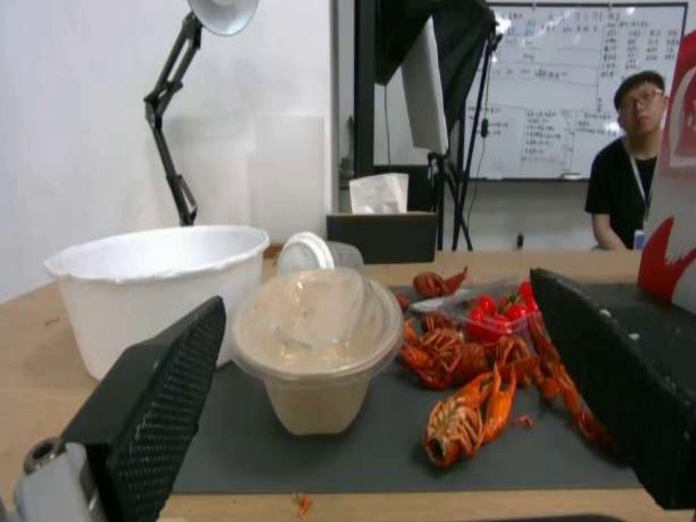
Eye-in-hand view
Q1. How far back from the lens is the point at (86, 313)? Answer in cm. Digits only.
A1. 33.7

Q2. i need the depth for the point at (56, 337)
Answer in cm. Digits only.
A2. 45.9

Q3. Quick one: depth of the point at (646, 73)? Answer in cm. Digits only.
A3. 174.3

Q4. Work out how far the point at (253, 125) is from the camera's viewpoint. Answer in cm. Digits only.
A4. 81.9

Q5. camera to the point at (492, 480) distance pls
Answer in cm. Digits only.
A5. 25.3

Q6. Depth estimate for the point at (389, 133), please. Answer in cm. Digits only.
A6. 288.1

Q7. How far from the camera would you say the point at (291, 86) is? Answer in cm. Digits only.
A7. 80.3

